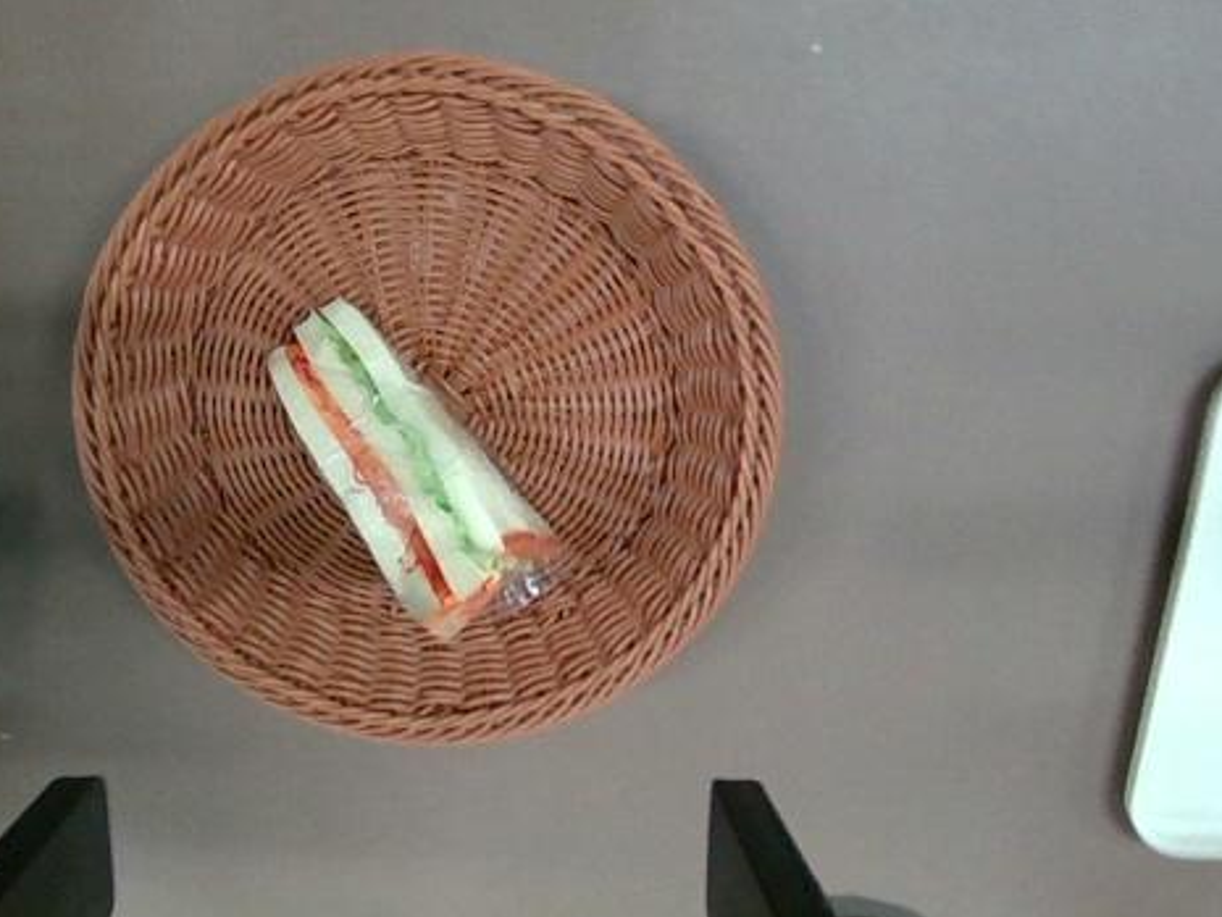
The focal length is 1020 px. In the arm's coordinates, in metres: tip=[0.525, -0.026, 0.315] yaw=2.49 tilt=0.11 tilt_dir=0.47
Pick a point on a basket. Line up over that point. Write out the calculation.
Basket: pixel (513, 229)
Where the gripper would land: (494, 407)
Gap right in the image ≈ 0.008 m
Gap up in the image ≈ 0.077 m
Image right, in the arm's axes = (cos(yaw), sin(yaw)) = (cos(2.49), sin(2.49)) = (-0.795, 0.606)
Image up, in the arm's axes = (-sin(yaw), cos(yaw)) = (-0.606, -0.795)
Move = gap right × image right + gap up × image up = 0.008 × (-0.795, 0.606) + 0.077 × (-0.606, -0.795) = (-0.053, -0.056) m
Goal = tip + move = (0.525, -0.026) + (-0.053, -0.056) = (0.472, -0.082) m
Length of the move = √((-0.053)² + (-0.056)²) = 0.077 m
Lined up before moving (within 0.02 m)? 0.077 ≥ 0.02, so no
